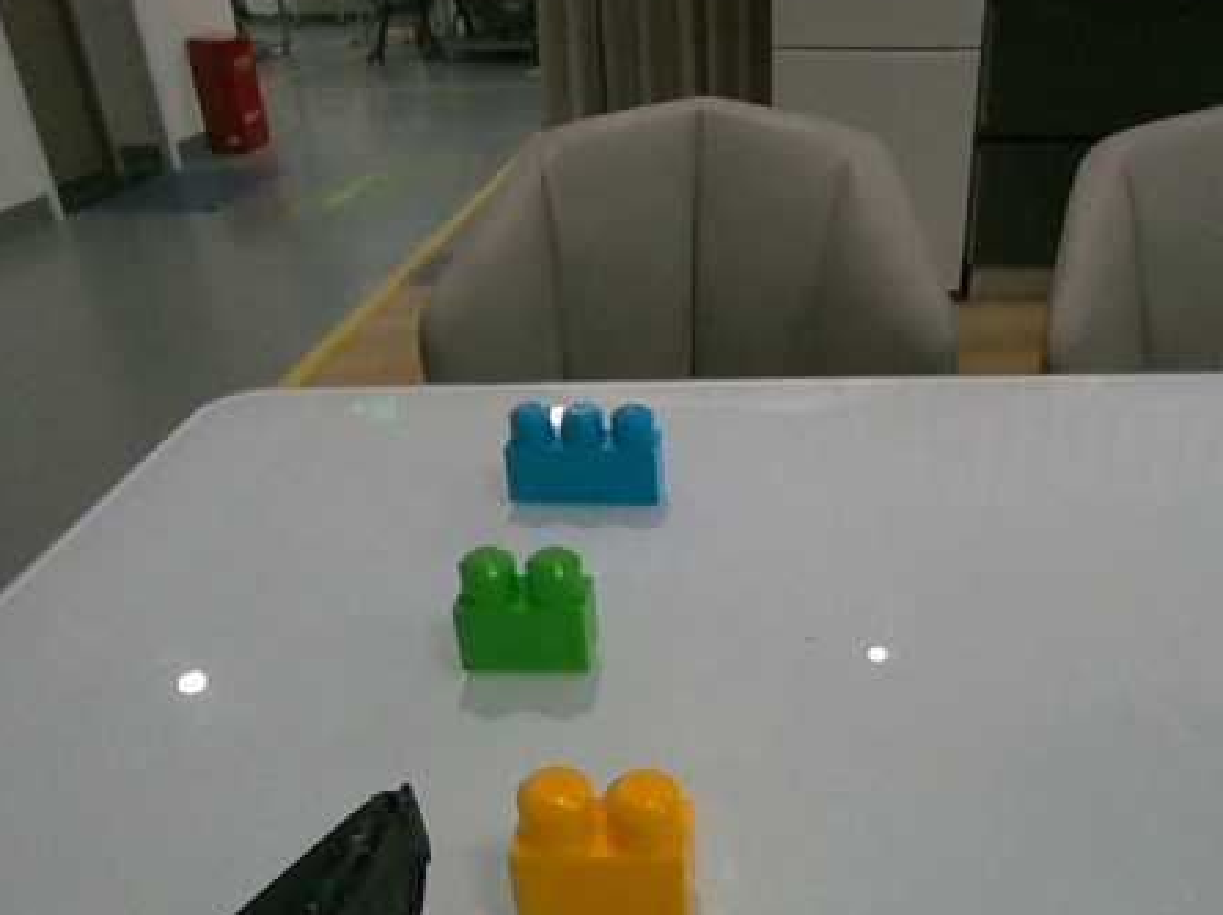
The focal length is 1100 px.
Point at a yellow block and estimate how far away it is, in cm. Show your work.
Location: (600, 850)
Edges: (512, 847), (691, 853)
Apparent span = sqrt((691 - 512)**2 + (853 - 847)**2) = 179 px
True span ~ 6.3 cm
Depth = focal length * true span / apparent span = 1100 * 6.3 / 179 = 38.7 cm
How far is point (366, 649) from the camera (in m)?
0.566
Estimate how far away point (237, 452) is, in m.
0.779
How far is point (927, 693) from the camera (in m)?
0.529
